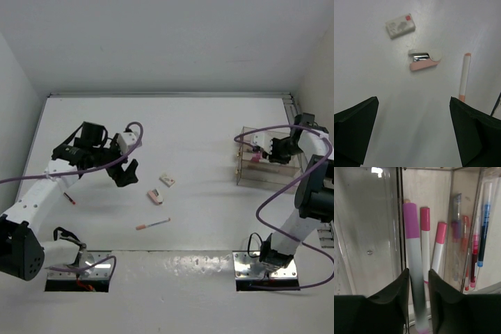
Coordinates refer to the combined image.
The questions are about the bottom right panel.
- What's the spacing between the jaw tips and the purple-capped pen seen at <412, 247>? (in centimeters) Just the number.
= 4.1
